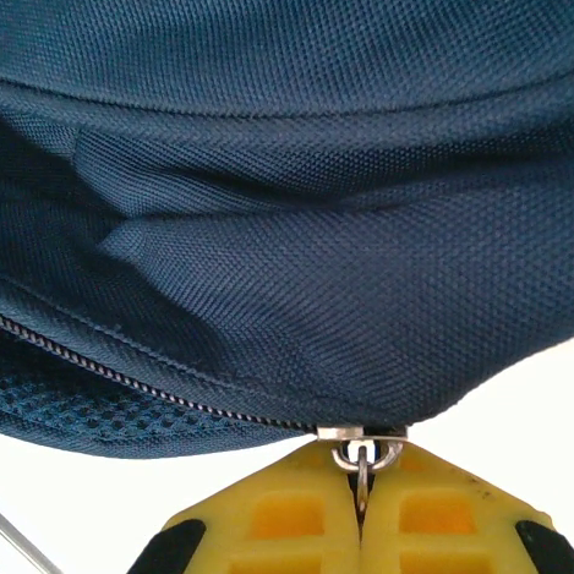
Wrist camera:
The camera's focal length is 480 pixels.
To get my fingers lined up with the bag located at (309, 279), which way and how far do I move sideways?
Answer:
0.9 centimeters to the left
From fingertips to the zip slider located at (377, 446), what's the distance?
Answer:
1.1 centimeters
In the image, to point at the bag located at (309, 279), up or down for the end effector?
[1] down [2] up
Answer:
[2] up
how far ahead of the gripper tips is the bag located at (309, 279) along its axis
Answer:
0.6 centimeters
